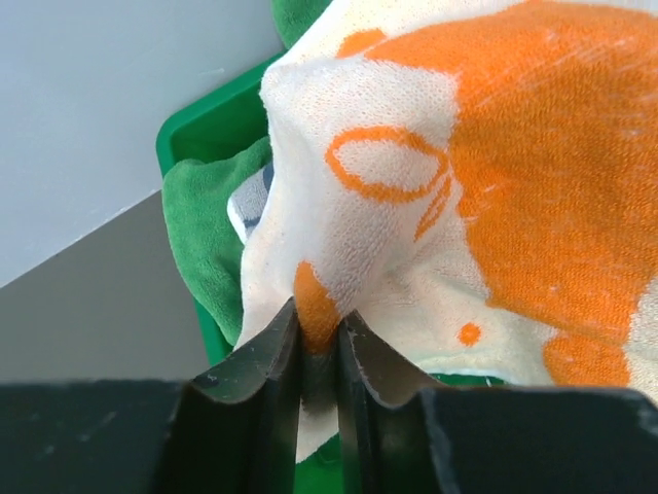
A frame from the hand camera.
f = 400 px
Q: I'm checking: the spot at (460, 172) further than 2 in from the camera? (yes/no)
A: Yes.
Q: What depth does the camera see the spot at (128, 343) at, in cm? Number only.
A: 30.7
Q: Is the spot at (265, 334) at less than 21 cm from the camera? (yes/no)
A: Yes.
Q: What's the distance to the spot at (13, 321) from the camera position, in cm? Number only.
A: 34.9
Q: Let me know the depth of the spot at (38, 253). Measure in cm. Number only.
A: 33.4
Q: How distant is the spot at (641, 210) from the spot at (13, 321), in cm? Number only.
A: 44.1
